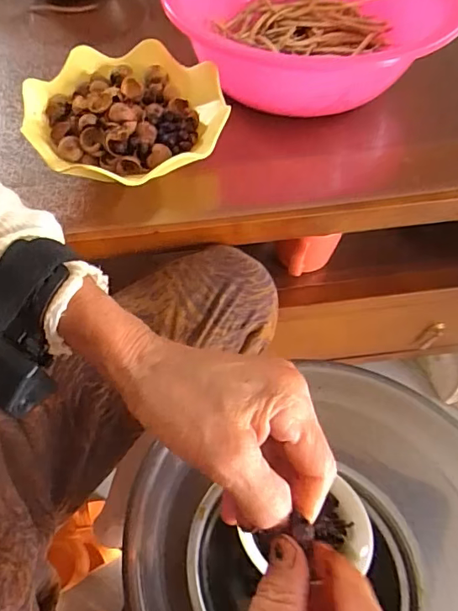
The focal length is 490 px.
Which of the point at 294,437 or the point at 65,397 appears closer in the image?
the point at 294,437

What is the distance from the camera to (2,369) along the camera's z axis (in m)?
0.253

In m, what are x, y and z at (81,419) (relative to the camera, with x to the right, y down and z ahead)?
(-0.134, 0.103, 0.419)

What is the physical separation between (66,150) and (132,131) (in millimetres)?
65

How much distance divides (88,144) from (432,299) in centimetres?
51.4

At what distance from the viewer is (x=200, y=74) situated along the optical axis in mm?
508

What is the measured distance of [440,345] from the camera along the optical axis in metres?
0.850

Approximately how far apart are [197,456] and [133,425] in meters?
0.257

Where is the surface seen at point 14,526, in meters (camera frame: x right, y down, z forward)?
(-0.151, 0.155, 0.322)

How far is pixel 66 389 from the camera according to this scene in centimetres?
41.5

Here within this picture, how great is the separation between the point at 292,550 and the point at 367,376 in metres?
0.170

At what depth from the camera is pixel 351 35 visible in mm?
610

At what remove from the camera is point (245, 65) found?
475 mm

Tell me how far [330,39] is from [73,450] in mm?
552

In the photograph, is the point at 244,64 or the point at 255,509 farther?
the point at 244,64

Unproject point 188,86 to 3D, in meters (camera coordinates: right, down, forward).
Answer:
(-0.047, -0.233, 0.518)

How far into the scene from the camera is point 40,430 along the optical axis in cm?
40.6

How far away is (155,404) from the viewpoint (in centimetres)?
21.5

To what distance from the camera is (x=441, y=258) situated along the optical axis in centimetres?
72.6

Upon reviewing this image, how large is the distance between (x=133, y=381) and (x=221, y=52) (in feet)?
1.236

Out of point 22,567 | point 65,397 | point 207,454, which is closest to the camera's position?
point 207,454

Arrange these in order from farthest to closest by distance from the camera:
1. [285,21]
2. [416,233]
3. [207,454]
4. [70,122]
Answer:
1. [416,233]
2. [285,21]
3. [70,122]
4. [207,454]

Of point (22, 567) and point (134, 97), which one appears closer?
point (22, 567)
